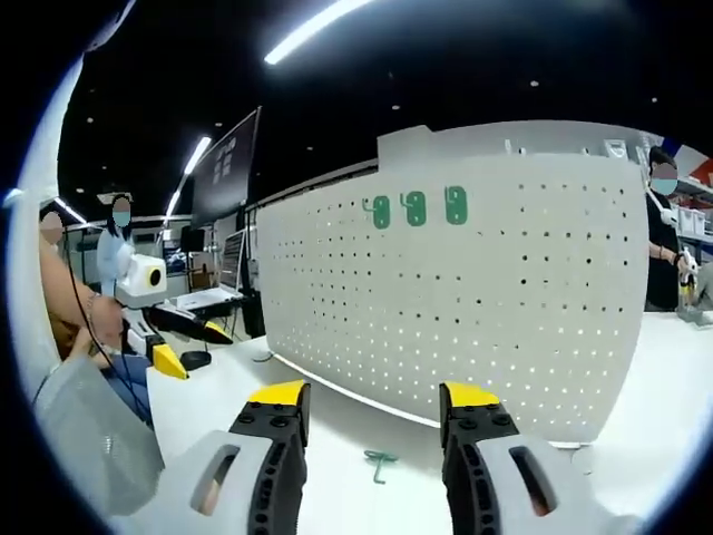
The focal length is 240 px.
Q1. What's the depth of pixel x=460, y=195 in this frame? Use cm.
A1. About 24.6 centimetres.

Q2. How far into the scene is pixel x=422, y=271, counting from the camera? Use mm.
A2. Approximately 288 millimetres.

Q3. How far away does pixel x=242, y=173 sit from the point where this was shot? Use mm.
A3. About 627 millimetres.

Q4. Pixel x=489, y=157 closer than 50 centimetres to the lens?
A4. Yes.

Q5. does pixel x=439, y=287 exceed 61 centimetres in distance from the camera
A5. No.

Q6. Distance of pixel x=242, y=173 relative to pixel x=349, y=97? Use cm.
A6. Roughly 227.8 centimetres in a straight line.

